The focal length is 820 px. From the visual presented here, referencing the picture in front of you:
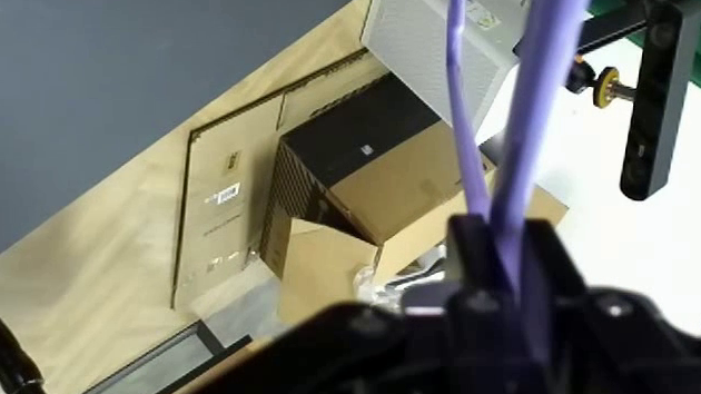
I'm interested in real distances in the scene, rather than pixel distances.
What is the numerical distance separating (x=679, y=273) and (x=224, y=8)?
2.26m

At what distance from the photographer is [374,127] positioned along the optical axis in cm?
263.3

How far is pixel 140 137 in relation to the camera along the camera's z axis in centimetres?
69.9

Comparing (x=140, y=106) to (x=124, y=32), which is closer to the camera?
(x=124, y=32)

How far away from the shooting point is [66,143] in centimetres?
63.7

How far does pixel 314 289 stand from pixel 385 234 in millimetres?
398

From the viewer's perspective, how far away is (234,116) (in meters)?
2.26

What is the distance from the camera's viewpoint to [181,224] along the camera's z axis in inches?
98.77

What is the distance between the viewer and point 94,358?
2.78 meters

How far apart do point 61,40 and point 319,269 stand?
2.08 m

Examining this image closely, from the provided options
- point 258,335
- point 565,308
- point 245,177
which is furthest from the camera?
point 258,335

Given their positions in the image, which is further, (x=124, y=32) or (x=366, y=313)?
(x=124, y=32)

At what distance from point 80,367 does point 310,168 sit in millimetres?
1060

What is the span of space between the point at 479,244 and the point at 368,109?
8.299 feet

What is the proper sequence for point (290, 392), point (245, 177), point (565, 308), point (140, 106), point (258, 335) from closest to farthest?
point (290, 392)
point (565, 308)
point (140, 106)
point (245, 177)
point (258, 335)

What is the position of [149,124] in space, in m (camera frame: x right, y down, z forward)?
(-0.171, -0.062, 0.696)

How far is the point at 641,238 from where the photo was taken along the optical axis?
2.60 meters

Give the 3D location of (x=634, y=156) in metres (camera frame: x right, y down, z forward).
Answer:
(0.236, -0.034, 0.675)

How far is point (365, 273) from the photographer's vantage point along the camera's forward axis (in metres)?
2.49

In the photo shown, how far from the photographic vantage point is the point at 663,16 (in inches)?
23.96

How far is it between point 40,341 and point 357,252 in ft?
3.21

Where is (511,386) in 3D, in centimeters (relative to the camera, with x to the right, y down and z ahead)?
(2.0, 2.3, 10.0)
